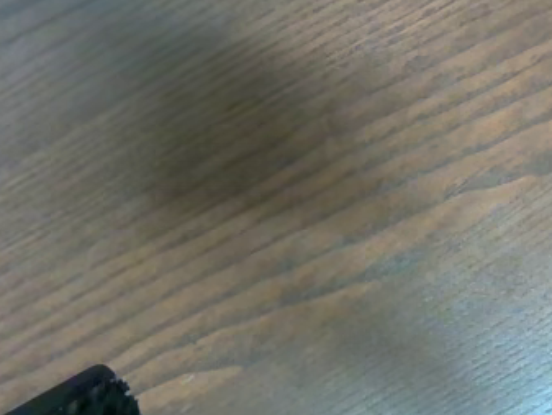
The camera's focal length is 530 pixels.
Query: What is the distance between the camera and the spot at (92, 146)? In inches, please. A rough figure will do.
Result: 11 in
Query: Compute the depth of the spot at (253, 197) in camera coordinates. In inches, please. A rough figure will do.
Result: 10 in
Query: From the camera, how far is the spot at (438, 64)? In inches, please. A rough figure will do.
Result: 10 in
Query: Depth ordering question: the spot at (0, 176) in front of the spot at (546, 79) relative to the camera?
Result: No
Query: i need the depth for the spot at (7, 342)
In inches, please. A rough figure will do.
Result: 11 in
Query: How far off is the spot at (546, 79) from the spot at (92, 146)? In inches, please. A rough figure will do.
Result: 9 in
